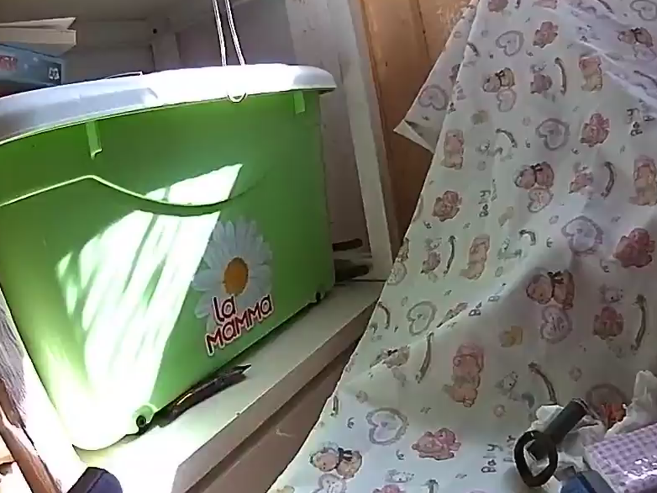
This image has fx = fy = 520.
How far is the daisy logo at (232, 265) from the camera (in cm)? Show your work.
True size ≈ 11.4 cm
Edge pixels: (230, 221), (236, 340)
Size in pixels = sqrt((236 - 230)^2 + (340 - 221)^2) = 119 px
Depth = focal length * true size / size in pixels = 520 * 11.4 / 119 = 49.8 cm
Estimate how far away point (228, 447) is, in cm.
41.2
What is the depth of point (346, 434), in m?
0.384
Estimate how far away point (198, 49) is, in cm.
69.8
